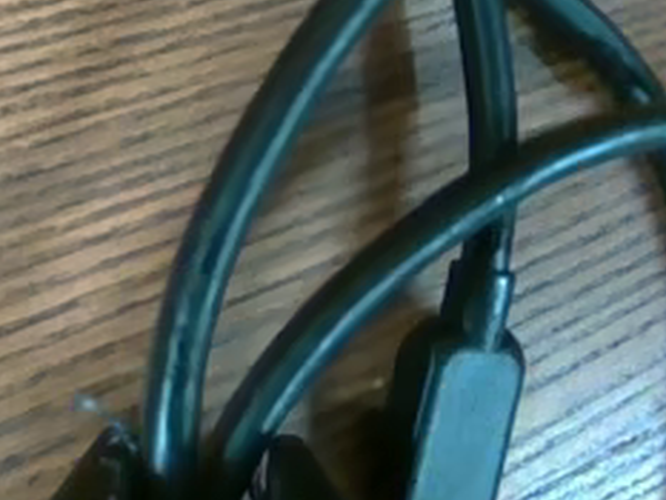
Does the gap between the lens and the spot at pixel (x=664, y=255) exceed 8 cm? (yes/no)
Yes.

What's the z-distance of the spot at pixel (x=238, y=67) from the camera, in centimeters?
Approximately 10.6 cm.

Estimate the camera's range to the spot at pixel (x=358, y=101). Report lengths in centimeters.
Approximately 11.3 cm.

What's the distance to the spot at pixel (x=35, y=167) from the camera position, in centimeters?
Approximately 9.6 cm.

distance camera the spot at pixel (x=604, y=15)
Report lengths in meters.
Approximately 0.124 m.

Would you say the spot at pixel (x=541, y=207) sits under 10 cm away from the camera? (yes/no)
No.

